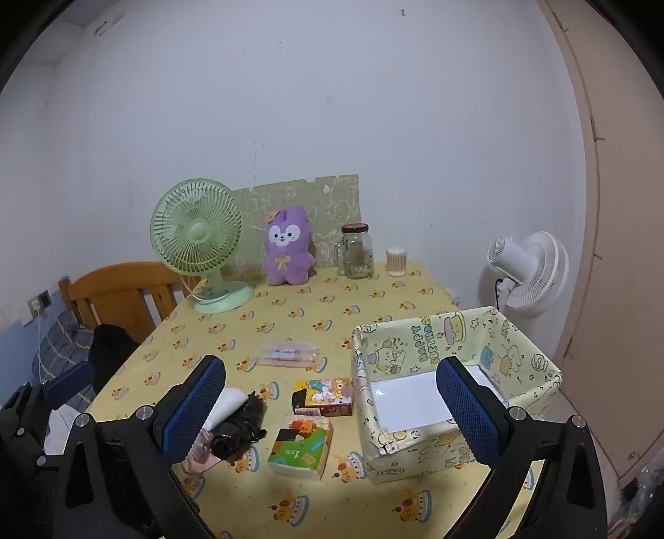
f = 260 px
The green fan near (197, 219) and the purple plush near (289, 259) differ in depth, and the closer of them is the green fan.
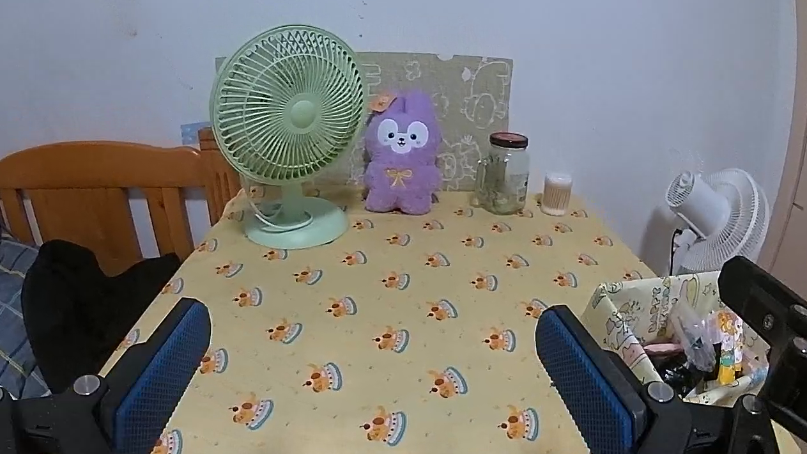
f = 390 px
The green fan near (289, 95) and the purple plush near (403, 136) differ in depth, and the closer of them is the green fan.
